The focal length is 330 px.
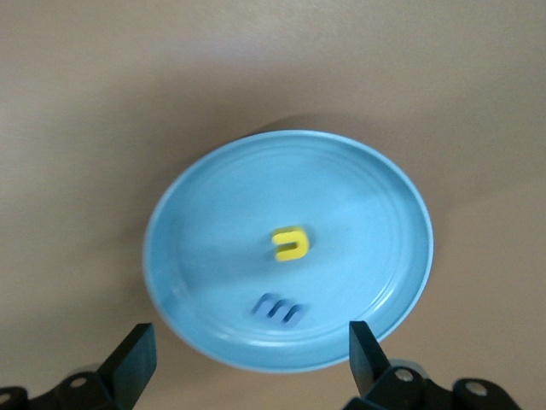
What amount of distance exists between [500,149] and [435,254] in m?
0.088

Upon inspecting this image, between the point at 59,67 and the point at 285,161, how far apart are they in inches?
5.67

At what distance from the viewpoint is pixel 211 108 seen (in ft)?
0.669

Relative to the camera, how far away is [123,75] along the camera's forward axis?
193 millimetres

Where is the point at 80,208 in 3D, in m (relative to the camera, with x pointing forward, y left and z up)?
(0.228, 0.135, -0.002)

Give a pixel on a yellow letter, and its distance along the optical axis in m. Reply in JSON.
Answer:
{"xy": [290, 243], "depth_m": 0.241}

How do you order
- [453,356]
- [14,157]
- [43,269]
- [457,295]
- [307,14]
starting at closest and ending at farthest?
[307,14], [14,157], [43,269], [457,295], [453,356]

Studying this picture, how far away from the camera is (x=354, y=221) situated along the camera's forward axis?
23.7cm

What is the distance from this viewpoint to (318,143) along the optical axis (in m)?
0.204

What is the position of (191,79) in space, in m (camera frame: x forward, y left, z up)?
(0.196, 0.050, 0.076)

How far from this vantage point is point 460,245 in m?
0.255

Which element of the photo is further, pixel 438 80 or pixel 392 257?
pixel 392 257

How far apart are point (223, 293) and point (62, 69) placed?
0.600 ft

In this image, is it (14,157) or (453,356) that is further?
(453,356)

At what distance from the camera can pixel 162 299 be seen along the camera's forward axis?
236 mm

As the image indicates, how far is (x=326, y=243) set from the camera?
24.5cm

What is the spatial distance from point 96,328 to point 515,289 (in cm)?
35.5

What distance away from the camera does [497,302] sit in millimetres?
283
